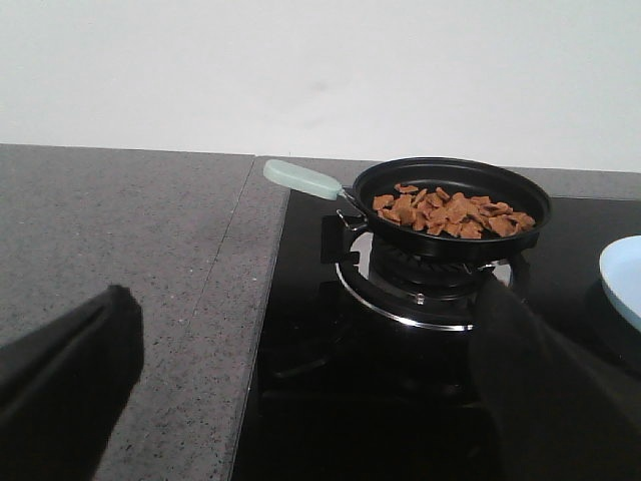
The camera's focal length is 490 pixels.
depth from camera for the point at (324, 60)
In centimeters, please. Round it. 65
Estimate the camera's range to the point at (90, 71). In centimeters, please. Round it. 67
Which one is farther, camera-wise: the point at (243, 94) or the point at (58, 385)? point at (243, 94)
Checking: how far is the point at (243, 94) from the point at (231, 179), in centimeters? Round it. 12
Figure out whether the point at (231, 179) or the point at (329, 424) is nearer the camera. point at (329, 424)
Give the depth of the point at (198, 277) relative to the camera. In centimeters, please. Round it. 46
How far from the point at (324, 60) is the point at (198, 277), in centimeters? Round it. 34
